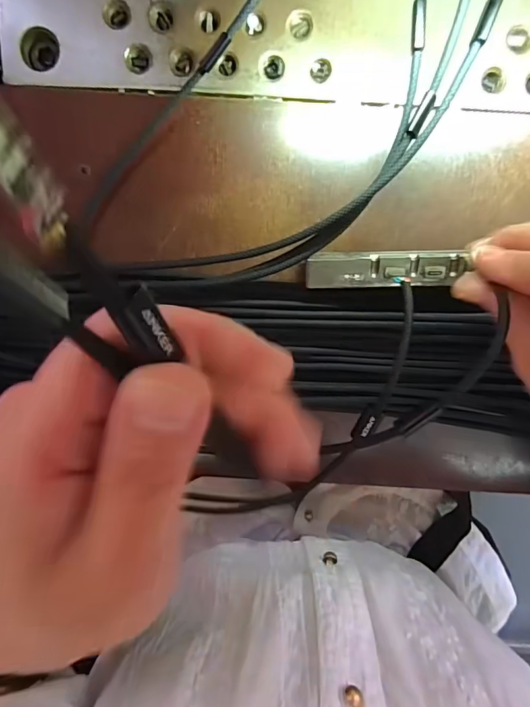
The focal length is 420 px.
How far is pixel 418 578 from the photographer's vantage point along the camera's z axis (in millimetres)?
269

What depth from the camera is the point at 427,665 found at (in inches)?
8.13

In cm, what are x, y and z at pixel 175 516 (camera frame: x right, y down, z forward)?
(-2.1, 3.8, 9.7)

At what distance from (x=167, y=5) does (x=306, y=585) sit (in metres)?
0.333

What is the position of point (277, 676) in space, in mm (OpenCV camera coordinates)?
(6, 151, 195)

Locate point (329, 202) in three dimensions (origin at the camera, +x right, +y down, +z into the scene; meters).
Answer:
(0.038, -0.088, 0.244)

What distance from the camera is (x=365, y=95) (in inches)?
9.14

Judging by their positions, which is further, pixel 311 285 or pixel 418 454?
pixel 418 454

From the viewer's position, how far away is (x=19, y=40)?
22.8cm

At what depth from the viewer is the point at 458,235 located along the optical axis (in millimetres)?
244

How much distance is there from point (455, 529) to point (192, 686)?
265 mm

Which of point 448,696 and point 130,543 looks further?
point 448,696

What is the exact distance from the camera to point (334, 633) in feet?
0.687

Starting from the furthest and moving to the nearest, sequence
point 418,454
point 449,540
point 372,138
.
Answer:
point 449,540 → point 418,454 → point 372,138

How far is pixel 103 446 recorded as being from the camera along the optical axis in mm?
90

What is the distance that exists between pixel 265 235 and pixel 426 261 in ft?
0.304

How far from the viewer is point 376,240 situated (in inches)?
9.69

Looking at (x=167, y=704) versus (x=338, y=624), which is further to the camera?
(x=338, y=624)

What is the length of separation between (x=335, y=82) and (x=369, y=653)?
0.983ft

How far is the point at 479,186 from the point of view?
240mm

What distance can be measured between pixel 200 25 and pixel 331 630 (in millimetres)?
327

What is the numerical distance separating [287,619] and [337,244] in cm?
20.8

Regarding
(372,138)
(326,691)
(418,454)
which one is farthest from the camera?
(418,454)
